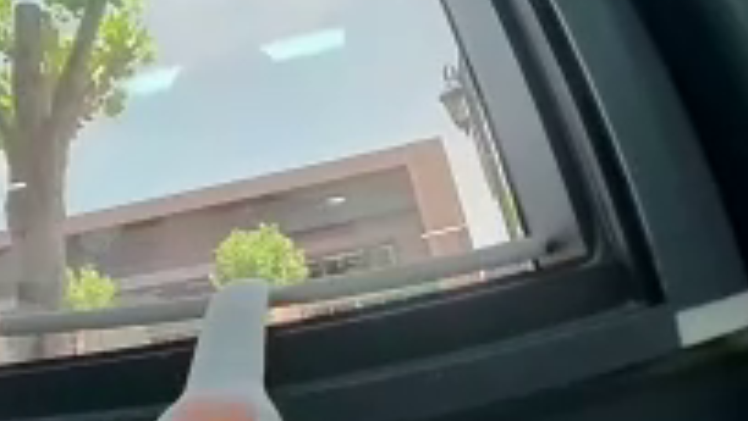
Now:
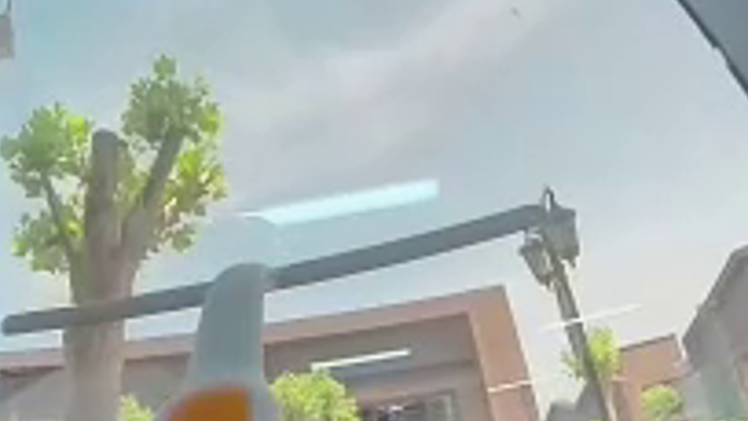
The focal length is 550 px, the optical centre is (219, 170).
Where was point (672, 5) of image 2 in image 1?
out of view
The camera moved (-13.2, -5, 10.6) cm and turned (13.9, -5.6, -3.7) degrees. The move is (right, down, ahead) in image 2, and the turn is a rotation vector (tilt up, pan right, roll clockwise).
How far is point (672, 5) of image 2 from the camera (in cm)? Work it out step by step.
In image 1: out of view, so can't triangulate
Depth by eye ~ 27.0 cm
